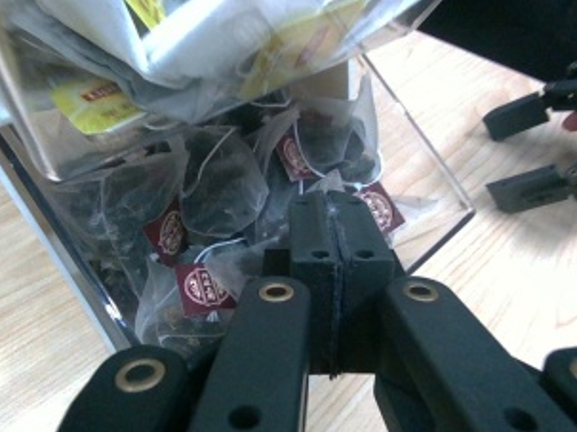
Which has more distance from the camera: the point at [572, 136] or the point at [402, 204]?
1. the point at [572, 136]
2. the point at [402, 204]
1
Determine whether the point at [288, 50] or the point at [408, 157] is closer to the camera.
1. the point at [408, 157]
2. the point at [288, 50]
2
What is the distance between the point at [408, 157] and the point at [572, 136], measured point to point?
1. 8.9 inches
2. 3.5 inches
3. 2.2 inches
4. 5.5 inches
4
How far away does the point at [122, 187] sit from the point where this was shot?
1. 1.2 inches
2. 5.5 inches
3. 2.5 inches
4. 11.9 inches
2
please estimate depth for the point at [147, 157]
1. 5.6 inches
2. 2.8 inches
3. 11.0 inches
1
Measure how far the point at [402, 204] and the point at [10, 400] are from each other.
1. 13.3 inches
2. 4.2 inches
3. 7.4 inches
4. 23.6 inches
3
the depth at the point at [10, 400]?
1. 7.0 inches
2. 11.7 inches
1
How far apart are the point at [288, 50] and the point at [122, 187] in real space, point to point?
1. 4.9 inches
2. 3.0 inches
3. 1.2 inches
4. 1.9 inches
2
